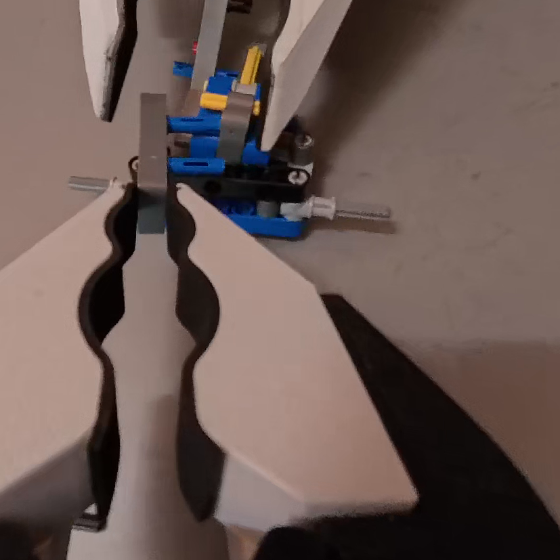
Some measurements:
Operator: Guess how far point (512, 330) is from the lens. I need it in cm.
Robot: 18.1
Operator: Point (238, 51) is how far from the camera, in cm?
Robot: 21.0
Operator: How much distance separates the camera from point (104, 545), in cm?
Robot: 15.9
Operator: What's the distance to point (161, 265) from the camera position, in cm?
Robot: 18.5
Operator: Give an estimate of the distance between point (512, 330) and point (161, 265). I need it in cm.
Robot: 10.7
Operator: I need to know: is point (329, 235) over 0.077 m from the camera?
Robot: Yes
